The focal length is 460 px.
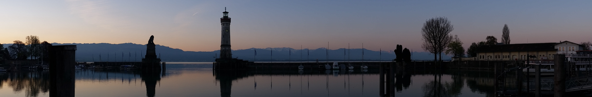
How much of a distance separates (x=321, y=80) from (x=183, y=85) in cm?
1701

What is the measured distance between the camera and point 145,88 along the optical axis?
3875 cm

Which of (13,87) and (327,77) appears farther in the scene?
(327,77)

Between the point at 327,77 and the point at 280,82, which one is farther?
the point at 327,77

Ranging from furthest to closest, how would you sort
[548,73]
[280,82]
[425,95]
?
[548,73]
[280,82]
[425,95]

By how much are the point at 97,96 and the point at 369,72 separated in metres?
56.3

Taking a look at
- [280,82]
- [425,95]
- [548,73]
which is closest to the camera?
[425,95]

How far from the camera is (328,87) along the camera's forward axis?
41142 mm

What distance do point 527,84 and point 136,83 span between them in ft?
118

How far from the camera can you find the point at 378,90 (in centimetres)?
3664

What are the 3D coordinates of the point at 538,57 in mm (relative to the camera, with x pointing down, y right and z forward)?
(1423, 37509, 77277)

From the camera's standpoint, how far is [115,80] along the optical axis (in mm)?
52314

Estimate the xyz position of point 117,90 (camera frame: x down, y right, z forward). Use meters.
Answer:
(3.51, -14.72, 36.12)

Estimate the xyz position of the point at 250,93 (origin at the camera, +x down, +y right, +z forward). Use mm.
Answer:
(3458, -3591, 35298)

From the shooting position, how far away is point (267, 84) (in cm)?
4460

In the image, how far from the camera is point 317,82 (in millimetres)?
49832

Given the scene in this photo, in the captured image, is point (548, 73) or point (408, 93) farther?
point (548, 73)

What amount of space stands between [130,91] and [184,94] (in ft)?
17.8

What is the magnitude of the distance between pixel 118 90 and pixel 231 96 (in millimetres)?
10999

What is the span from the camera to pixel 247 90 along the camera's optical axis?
1490 inches

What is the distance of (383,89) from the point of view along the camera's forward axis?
845 inches

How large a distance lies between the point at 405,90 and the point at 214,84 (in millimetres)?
18933

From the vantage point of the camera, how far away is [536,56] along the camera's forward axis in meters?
80.4
